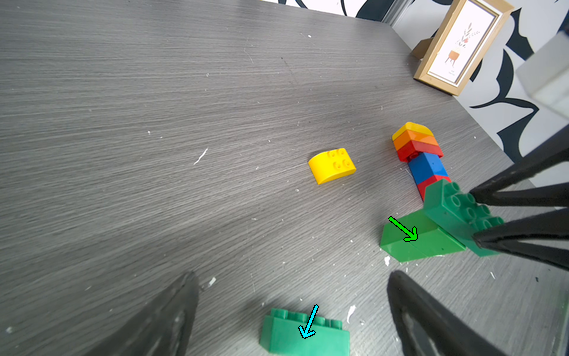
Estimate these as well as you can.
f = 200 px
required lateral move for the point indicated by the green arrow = Right.
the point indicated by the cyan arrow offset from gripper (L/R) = 0.011 m right.
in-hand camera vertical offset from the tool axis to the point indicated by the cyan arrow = 0.076 m down.
